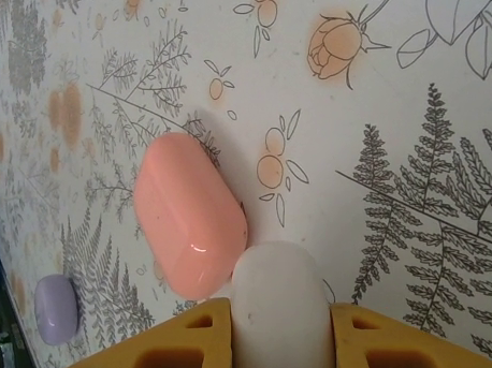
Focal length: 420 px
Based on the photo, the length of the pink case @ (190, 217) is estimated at 58 millimeters.
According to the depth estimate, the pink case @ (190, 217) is 138 millimeters from the camera.
